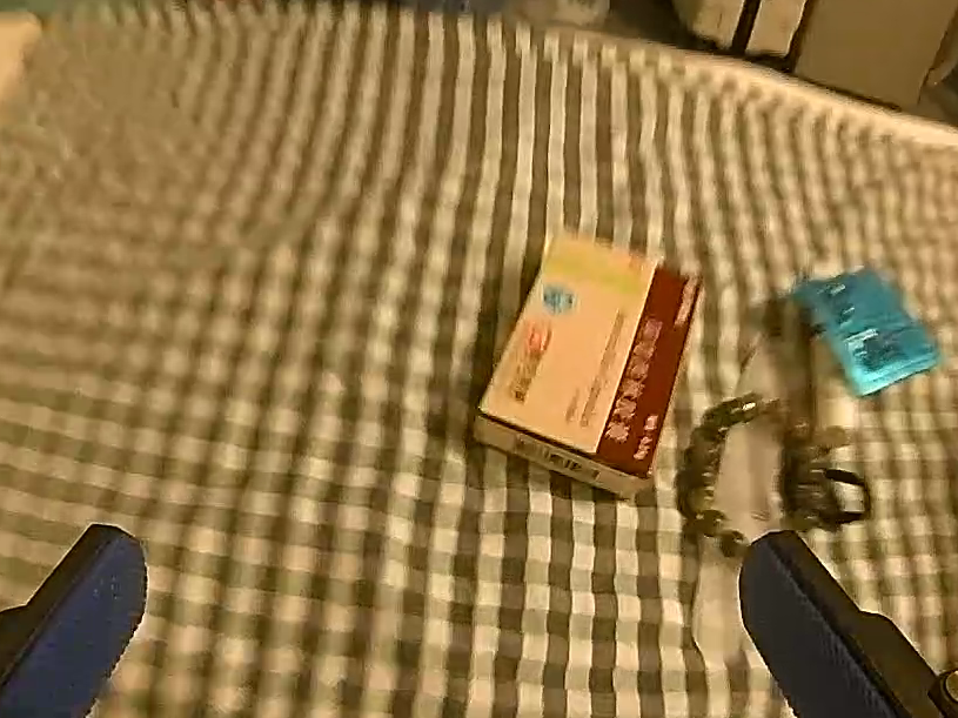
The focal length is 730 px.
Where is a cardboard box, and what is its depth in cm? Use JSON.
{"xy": [589, 363], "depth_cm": 29.4}
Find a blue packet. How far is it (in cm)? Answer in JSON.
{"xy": [857, 310], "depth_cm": 32.6}
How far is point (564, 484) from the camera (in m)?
0.292
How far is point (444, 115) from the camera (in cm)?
40.5
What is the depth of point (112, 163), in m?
0.377
